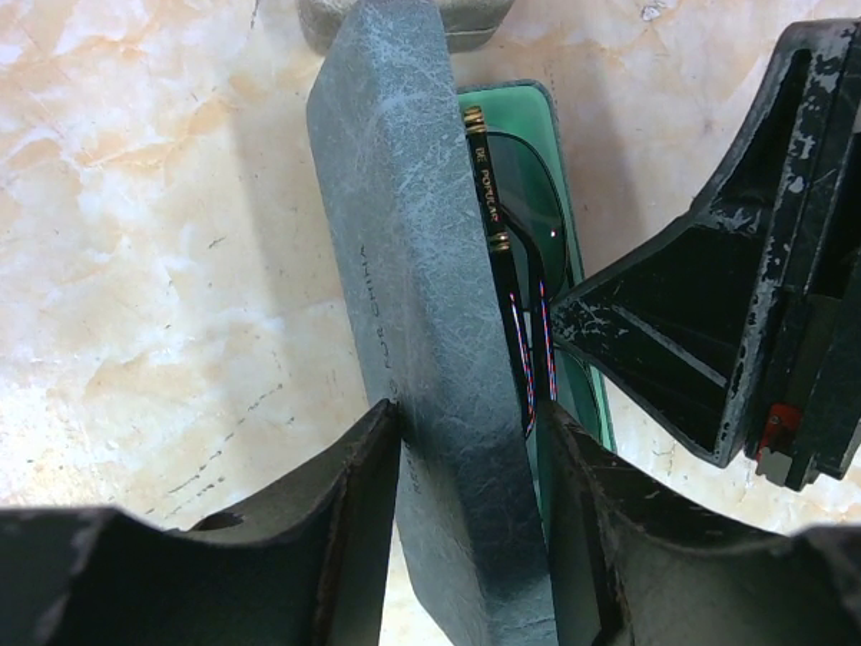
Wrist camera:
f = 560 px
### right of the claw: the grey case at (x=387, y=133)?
nope

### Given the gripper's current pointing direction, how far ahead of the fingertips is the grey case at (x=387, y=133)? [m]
0.023 m

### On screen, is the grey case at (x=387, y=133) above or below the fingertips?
above

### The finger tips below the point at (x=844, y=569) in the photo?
nope

